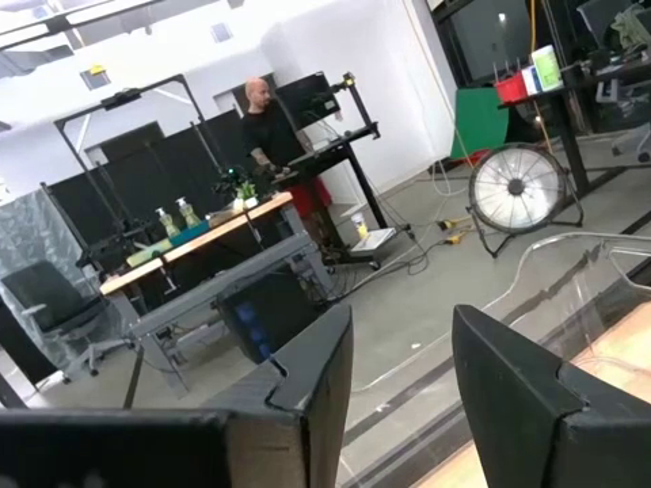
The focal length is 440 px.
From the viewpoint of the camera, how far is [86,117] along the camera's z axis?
10.784 ft

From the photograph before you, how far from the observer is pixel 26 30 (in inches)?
156.18

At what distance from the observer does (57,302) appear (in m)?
4.152

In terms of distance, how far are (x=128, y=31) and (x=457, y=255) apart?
156.73 inches

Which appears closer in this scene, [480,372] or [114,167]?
[480,372]

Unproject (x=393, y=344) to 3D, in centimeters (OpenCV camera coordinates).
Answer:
(37.3, 54.6, 233.9)

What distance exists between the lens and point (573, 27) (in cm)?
334.6

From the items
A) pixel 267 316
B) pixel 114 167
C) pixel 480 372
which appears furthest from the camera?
pixel 114 167

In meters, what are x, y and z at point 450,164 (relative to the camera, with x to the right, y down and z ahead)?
(1.581, -0.994, 5.397)

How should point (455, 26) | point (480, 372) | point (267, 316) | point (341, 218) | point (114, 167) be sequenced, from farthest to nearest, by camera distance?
point (455, 26) > point (341, 218) > point (114, 167) > point (267, 316) > point (480, 372)

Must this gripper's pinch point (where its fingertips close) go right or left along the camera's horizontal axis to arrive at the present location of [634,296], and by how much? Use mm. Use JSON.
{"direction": "right", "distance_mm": 262}

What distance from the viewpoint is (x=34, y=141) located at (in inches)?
177.22

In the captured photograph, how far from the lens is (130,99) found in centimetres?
323.7

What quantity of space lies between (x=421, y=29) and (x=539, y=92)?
2.919 meters

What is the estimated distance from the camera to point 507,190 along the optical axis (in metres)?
2.763

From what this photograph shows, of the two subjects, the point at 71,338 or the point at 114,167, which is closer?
the point at 114,167

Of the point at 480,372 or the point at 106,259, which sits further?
the point at 106,259

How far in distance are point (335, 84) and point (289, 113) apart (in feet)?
1.482

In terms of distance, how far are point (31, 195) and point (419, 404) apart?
15.238 ft

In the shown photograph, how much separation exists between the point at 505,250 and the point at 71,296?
377.7cm

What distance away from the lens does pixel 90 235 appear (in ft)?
11.620

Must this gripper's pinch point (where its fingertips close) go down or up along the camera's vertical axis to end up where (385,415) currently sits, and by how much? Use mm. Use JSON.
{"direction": "down", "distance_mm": 128}

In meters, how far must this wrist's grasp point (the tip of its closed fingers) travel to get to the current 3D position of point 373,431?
0.296

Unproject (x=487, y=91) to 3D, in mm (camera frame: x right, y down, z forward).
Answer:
(1758, -1652, 4612)

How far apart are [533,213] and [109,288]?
2.661 m

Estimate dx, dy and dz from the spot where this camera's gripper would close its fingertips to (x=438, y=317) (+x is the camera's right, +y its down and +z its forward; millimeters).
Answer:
(609, 389, 2269)

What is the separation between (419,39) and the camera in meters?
5.084
